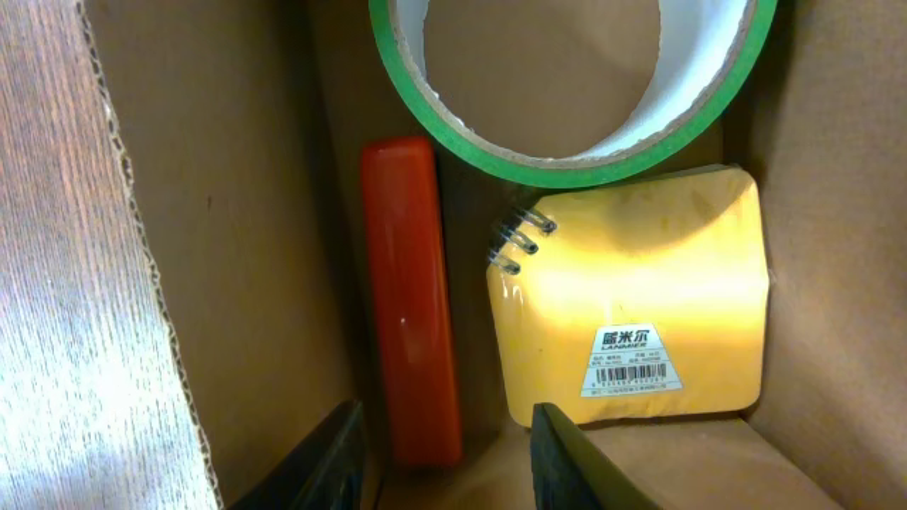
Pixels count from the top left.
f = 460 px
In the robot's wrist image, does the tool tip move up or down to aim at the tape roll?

up

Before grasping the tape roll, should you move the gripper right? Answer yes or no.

Yes

